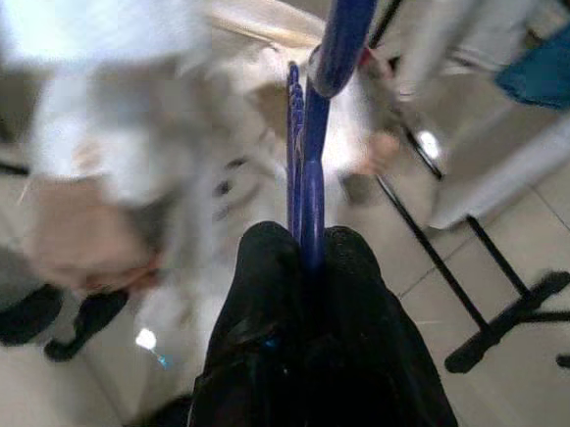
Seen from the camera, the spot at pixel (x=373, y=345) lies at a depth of 61 mm.
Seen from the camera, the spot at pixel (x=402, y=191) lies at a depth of 888 mm.
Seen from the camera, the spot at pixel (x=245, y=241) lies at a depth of 83 mm.
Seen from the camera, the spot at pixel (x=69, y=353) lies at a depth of 728 mm.
